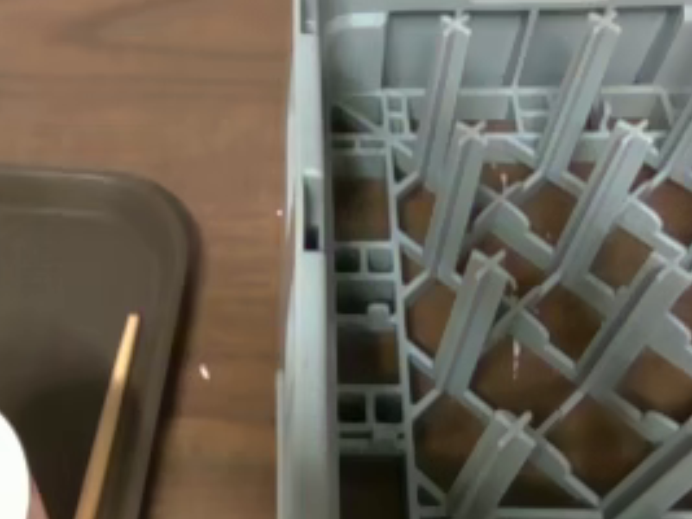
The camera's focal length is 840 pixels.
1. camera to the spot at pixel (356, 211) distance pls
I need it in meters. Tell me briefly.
In camera coordinates, the spot at pixel (356, 211) has a depth of 0.377 m.
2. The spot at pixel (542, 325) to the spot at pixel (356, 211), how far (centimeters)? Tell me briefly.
distance from the spot at pixel (542, 325) to the spot at pixel (356, 211) is roughly 9.2 cm
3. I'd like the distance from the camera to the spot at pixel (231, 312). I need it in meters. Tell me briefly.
The spot at pixel (231, 312) sits 0.353 m from the camera.
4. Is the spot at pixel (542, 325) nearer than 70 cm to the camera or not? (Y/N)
Y
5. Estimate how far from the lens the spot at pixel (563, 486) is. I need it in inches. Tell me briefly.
In camera coordinates, the spot at pixel (563, 486) has a depth of 12.0 in.
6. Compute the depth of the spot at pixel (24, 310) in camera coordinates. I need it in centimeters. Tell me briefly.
Along the camera's viewing axis, the spot at pixel (24, 310) is 34.6 cm out.
